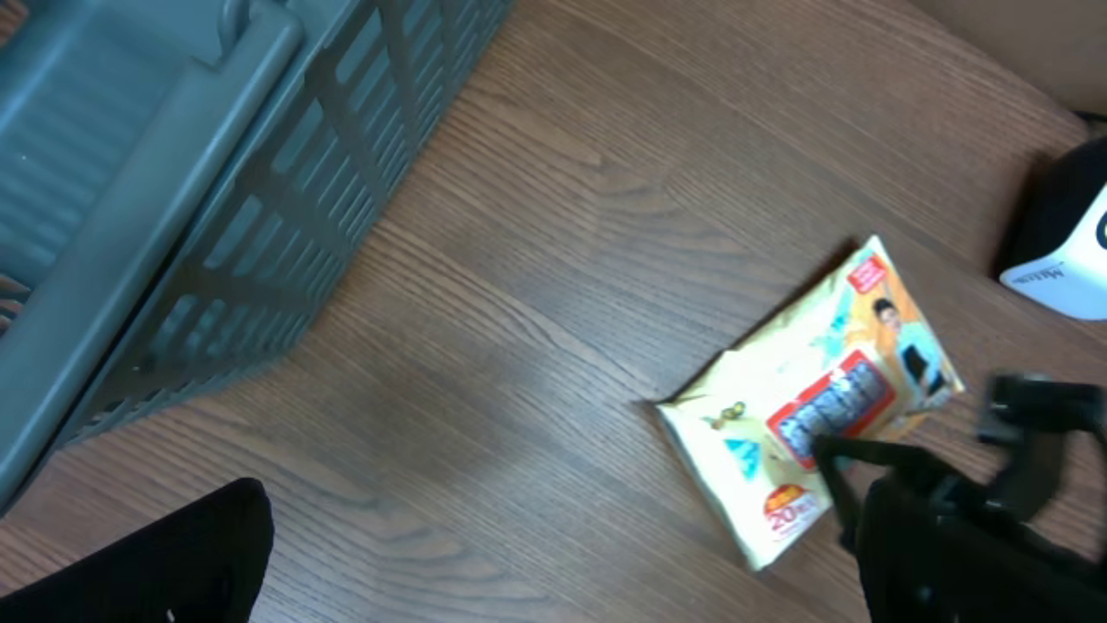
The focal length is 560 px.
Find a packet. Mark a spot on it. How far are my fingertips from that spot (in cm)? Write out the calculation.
Where the fingertips would meet: at (549, 512), depth ≈ 9.5 cm
Packet: at (839, 371), depth ≈ 39.0 cm
Forward = object depth - fingertip depth = 39.0 - 9.5 = 29.5 cm
Right of the fingertips ≈ 19.9 cm
Down from the fingertips ≈ 0.6 cm
Straight-line distance = √(forward² + right² + down²) = √(29.5² + 19.9² + 0.6²) = 35.6 cm
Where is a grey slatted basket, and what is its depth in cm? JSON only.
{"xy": [182, 293], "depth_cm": 15.9}
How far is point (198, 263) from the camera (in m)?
0.158
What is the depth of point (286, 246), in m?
0.222
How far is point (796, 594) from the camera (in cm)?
40.0
